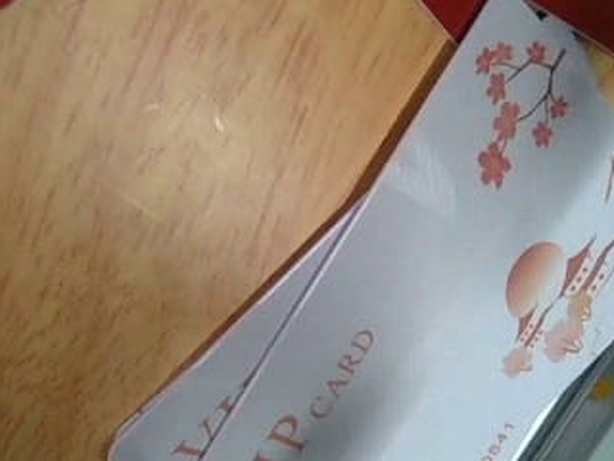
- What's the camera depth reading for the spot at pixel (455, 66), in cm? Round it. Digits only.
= 10
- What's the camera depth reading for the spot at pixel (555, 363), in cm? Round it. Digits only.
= 13
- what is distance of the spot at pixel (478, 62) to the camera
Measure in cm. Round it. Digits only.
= 10
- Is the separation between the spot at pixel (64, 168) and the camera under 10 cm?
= Yes
